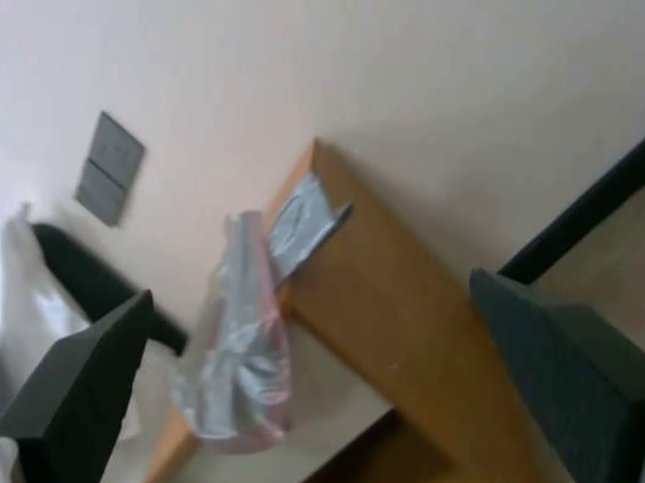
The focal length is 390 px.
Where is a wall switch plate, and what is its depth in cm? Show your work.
Location: (107, 168)
Opposite edges: (95, 215), (124, 128)
Apparent size = sqrt((124 - 95)^2 + (215 - 128)^2) = 92 px
Physical size: about 17.1 cm
Distance from the camera = focal length * physical size / apparent size = 390 * 17.1 / 92 = 72.5 cm
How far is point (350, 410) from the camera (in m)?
0.454
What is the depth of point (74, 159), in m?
0.759
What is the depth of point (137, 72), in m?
0.661
